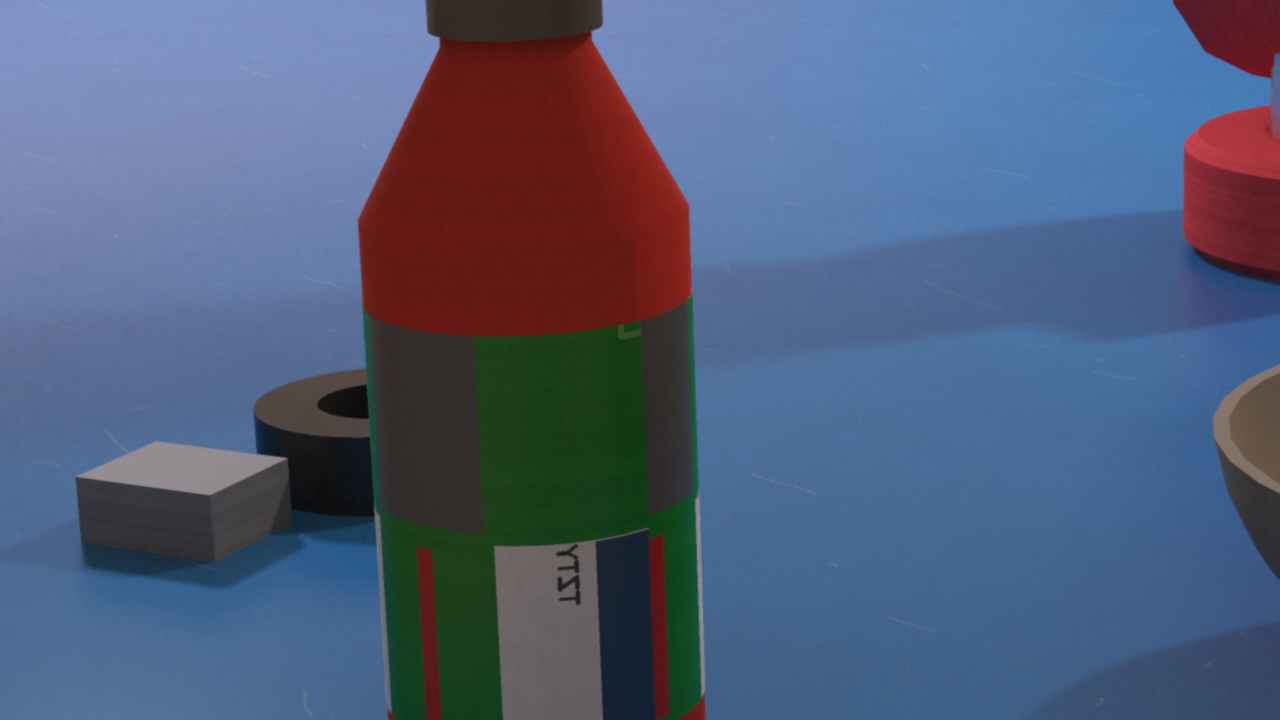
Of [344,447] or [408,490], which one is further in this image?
[344,447]

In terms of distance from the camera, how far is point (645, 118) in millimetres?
1183

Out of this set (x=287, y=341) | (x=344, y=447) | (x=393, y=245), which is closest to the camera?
(x=393, y=245)

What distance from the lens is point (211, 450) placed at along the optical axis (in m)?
0.71

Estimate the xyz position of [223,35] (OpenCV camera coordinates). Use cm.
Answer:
(-19.3, -15.0, 142.6)

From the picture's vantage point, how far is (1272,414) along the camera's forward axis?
608 millimetres

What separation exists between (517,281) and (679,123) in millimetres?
669

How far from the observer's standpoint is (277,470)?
2.292 ft

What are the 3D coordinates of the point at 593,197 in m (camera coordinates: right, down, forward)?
(-0.008, -0.027, 0.510)

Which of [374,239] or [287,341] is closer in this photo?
[374,239]

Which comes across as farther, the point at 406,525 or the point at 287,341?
the point at 287,341

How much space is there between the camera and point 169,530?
684 millimetres

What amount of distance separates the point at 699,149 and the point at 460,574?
609 mm

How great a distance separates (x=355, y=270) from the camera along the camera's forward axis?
95.1 cm

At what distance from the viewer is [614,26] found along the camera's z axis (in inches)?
55.50

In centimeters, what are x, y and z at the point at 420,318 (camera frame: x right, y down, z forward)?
(-3.7, -0.7, 51.4)

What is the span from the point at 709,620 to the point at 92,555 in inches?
5.82

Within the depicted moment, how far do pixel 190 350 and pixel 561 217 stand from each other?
37.3cm

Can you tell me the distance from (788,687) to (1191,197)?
14.74 inches

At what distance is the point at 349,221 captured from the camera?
1021 millimetres

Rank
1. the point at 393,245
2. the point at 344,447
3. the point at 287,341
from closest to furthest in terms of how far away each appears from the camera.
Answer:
the point at 393,245
the point at 344,447
the point at 287,341

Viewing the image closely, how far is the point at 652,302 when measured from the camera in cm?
51.8

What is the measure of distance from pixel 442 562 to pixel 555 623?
22 mm
